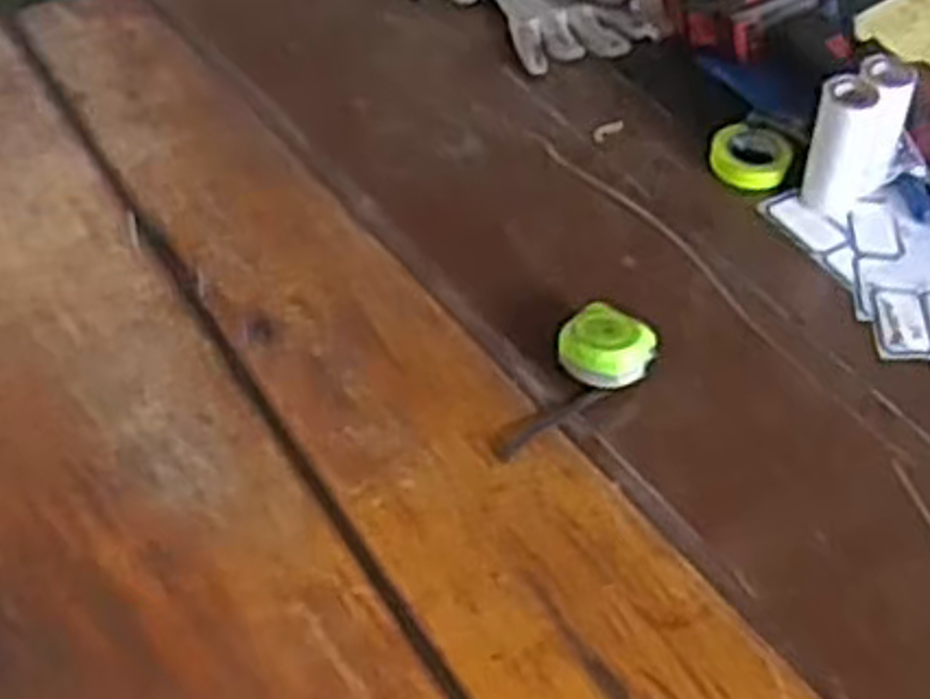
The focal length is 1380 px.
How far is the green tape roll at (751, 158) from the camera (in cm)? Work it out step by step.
Endpoints: (707, 158), (795, 158)
Physical size ≈ 6.9 cm
Size in pixels = 795 − 707 = 88 px
Depth = focal length × physical size ÷ size in pixels = 1380 × 6.9 ÷ 88 = 108.2 cm
